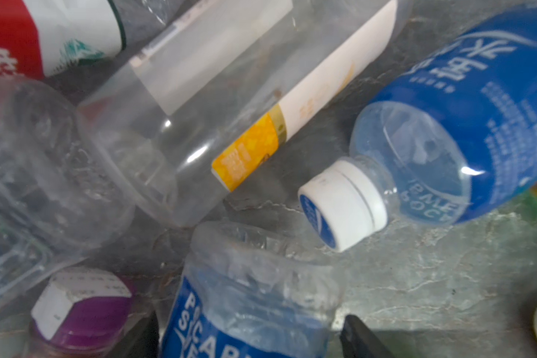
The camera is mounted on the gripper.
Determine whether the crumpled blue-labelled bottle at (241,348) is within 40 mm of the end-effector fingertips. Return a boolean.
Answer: True
